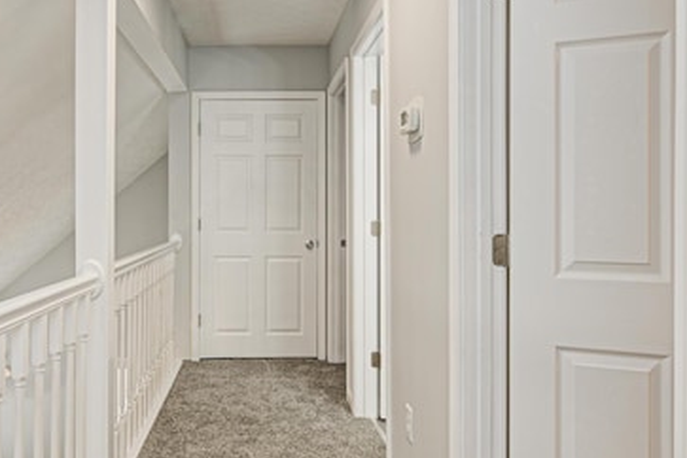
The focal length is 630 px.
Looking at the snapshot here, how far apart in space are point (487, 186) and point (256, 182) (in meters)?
3.06

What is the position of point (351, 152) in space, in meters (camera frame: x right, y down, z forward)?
(0.03, -0.44, 3.58)

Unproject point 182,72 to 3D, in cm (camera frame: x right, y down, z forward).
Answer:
(-112, -108, 420)

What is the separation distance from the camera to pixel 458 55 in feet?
5.51

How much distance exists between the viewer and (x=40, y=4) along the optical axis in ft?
6.91

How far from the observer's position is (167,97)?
14.7 feet

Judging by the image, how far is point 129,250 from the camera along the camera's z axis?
5332 millimetres

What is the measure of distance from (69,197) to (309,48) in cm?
202

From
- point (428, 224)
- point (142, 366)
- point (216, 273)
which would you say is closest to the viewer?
point (428, 224)

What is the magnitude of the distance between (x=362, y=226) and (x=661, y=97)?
7.04 ft

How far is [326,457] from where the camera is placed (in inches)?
113

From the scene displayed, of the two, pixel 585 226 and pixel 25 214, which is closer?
pixel 585 226

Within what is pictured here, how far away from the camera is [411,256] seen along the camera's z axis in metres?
2.25

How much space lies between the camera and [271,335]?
4.59 meters

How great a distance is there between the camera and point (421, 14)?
2096 mm

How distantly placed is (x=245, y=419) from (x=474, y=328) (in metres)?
1.98

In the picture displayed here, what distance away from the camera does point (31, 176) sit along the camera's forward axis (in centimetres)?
306

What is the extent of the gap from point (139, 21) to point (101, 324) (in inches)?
58.4

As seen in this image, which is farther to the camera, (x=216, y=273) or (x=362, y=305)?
(x=216, y=273)

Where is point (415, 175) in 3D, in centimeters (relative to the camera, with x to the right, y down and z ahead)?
(24, -19, 219)

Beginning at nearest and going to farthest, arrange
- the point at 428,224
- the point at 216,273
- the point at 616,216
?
the point at 616,216 → the point at 428,224 → the point at 216,273

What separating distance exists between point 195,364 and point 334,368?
98cm
